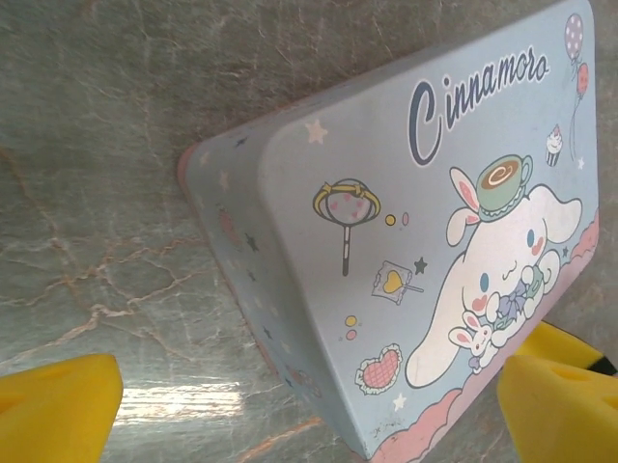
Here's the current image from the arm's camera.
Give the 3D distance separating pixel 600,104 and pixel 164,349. Looks like 42.1 centimeters.
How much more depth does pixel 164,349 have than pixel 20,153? I'd say 3.5 centimeters.
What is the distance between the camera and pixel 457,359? The depth is 14.0 centimeters.
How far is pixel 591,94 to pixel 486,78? Close to 8.1 centimeters.
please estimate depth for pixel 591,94 16.7 centimeters from the camera.
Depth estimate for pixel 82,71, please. About 12.5 centimeters from the camera.
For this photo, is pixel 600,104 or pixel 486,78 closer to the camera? Should be pixel 486,78.
